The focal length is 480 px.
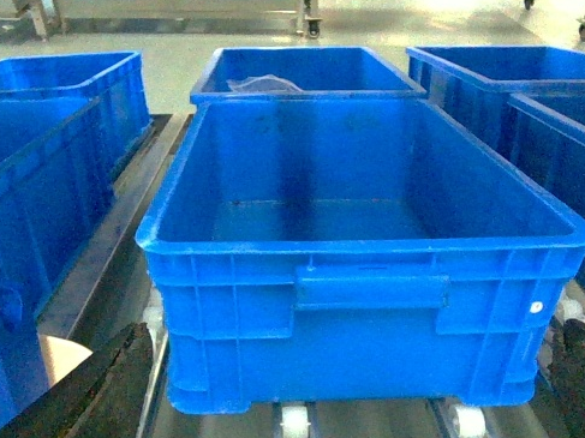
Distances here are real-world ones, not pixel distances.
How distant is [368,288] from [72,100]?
596mm

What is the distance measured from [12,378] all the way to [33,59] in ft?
3.278

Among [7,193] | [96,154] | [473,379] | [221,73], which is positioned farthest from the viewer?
[221,73]

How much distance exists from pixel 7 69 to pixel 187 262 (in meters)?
0.992

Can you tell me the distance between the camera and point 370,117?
2.380ft

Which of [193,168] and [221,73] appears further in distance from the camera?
[221,73]

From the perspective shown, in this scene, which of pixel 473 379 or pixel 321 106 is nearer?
pixel 473 379

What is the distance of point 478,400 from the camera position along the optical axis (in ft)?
1.309

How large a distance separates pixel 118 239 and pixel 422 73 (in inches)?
29.42

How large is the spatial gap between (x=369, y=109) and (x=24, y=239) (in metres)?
0.489

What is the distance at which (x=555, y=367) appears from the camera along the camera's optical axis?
0.099m

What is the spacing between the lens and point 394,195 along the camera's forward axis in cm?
75.9

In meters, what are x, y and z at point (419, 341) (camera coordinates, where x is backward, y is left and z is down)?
(-0.364, -0.097, 0.093)

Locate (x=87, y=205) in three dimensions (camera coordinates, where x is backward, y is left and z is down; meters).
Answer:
(-0.659, 0.284, -0.018)

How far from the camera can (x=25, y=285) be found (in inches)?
19.09

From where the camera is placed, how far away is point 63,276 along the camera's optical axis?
21.91 inches

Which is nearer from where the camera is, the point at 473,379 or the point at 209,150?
the point at 473,379

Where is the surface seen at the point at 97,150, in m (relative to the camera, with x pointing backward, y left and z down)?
(-0.711, 0.288, -0.101)

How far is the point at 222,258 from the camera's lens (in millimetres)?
321

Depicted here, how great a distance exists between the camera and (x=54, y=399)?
0.240ft

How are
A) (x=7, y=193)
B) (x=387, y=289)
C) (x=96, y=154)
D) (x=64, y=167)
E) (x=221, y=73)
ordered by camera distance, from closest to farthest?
(x=387, y=289)
(x=7, y=193)
(x=64, y=167)
(x=96, y=154)
(x=221, y=73)

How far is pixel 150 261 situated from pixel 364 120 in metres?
0.483

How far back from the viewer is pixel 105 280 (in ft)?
1.838
